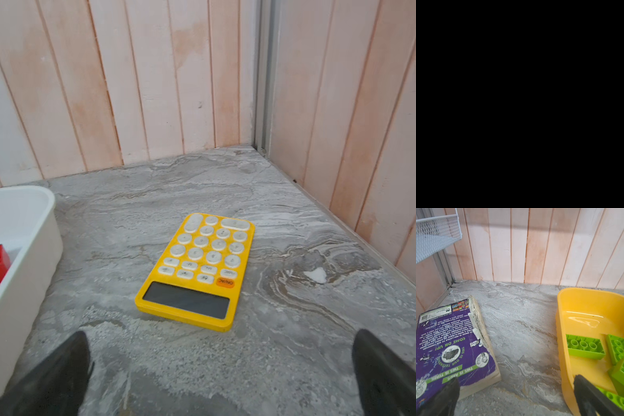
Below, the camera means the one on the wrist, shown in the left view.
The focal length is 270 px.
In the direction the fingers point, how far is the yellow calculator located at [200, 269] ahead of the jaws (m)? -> 0.137 metres
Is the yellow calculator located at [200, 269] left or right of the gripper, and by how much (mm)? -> Left: 17 millimetres
